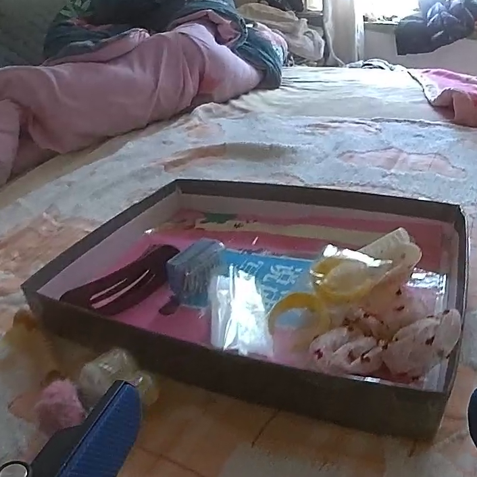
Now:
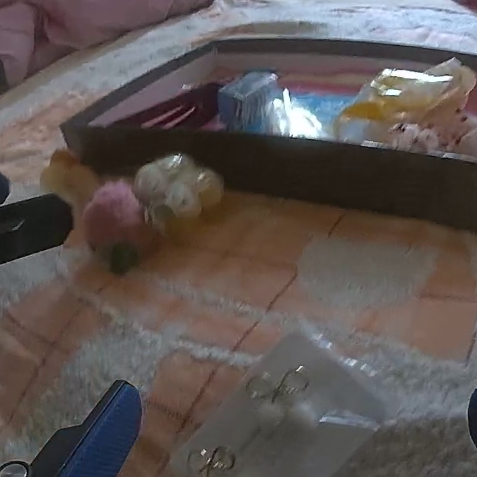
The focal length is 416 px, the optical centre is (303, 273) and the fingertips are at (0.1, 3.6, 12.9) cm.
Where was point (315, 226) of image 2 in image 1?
[242, 434]
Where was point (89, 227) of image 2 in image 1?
[40, 422]
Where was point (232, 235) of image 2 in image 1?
[167, 436]
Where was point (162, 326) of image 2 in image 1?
out of view
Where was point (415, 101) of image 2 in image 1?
[352, 290]
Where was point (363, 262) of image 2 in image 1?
out of view
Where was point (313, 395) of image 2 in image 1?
out of view
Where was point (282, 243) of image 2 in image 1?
[208, 453]
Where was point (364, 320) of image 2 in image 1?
out of view
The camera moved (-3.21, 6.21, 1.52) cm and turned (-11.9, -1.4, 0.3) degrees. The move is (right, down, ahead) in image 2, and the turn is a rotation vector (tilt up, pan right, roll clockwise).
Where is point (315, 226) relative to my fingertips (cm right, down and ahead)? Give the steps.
Same point in image 1: (242, 434)
Lens distortion: too large to triangulate
Depth by eye ≈ 19.9 cm
Right of the camera = (x - centre x) * depth / focal length = (315 - 303) * 19.9 / 416 = 0.6 cm
Down from the camera = (y - centre y) * depth / focal length = (226 - 273) * 19.9 / 416 = -2.2 cm
Offset = (right, down, depth) - fingertips = (0.6, -2.2, 19.9) - (0.1, 3.6, 12.9) = (0.5, -5.8, 7.0) cm
Between the fingers? no
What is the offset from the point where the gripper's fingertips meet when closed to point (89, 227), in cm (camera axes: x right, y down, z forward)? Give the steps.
Same point in image 1: (40, 422)
Lens distortion: too large to triangulate
Depth by eye ≈ 17.3 cm
Right of the camera ≈ -9.9 cm
Down from the camera ≈ -2.1 cm
Offset = (right, down, depth) - fingertips = (-9.9, -2.1, 17.3) - (0.1, 3.6, 12.9) = (-10.0, -5.7, 4.4) cm
Between the fingers? no
